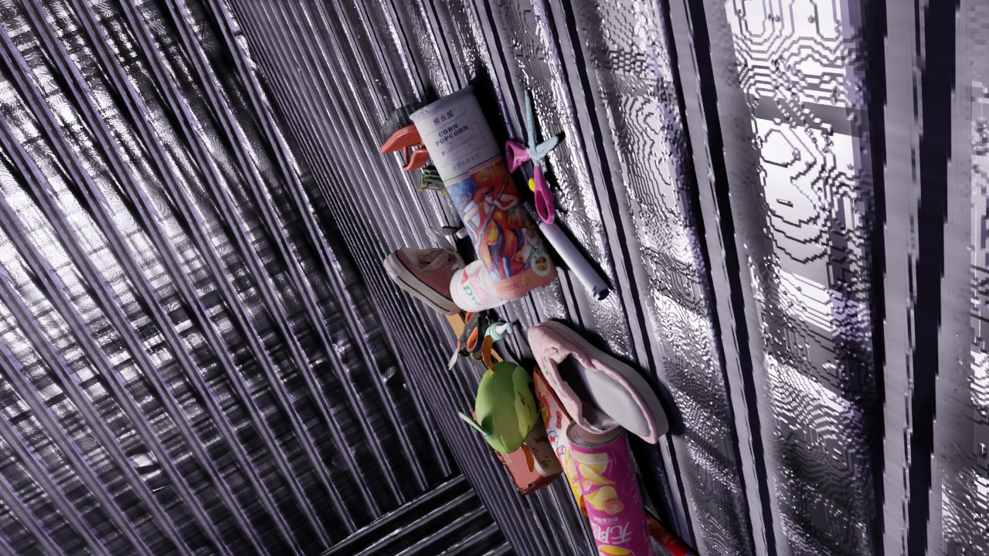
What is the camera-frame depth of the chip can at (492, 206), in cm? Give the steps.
Edges: (435, 100), (526, 295)
Actual size across the view ≈ 22.2 cm
Size in the image = √((526 - 435)² + (295 - 100)²) = 215 px
Focal length ≈ 710 px
Depth = focal length × actual size / size in the image = 710 × 22.2 / 215 = 73.3 cm
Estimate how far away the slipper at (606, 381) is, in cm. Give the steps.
Edges: (527, 334), (668, 429)
Actual size across the view ≈ 18.9 cm
Size in the image = √((668 - 527)² + (429 - 334)²) = 170 px
Depth = focal length × actual size / size in the image = 710 × 18.9 / 170 = 78.9 cm
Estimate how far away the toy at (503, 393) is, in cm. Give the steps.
Edges: (487, 333), (531, 471)
Actual size across the view ≈ 22.0 cm
Size in the image = √((531 - 487)² + (471 - 333)²) = 145 px
Depth = focal length × actual size / size in the image = 710 × 22.0 / 145 = 107.7 cm
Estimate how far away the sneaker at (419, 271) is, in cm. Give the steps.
Edges: (401, 247), (455, 313)
Actual size across the view ≈ 13.8 cm
Size in the image = √((455 - 401)² + (313 - 247)²) = 85 px
Depth = focal length × actual size / size in the image = 710 × 13.8 / 85 = 115.3 cm
